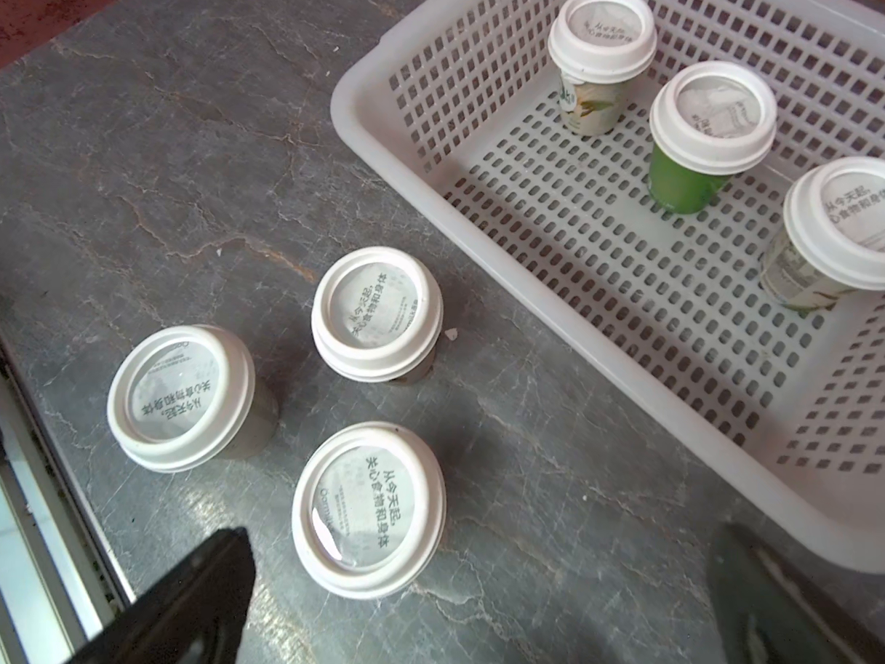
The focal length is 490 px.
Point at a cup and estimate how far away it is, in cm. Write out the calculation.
Location: (604, 25)
Opposite edges: (549, 32), (633, 80)
Size in the image = √((633 − 549)² + (80 − 32)²) = 97 px
Real size ≈ 6.4 cm
Distance = focal length × real size / size in the image = 490 × 6.4 / 97 = 32.3 cm
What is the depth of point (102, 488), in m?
0.310
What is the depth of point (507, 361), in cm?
32.7
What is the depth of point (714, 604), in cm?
9.4
